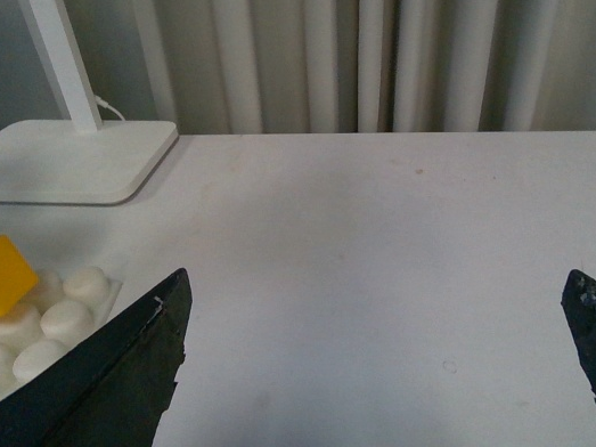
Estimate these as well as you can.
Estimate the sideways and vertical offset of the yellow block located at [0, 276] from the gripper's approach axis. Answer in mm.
Move the gripper 203 mm left and 113 mm down.
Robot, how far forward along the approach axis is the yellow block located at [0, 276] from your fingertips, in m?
Roughly 0.124 m ahead of the tips.
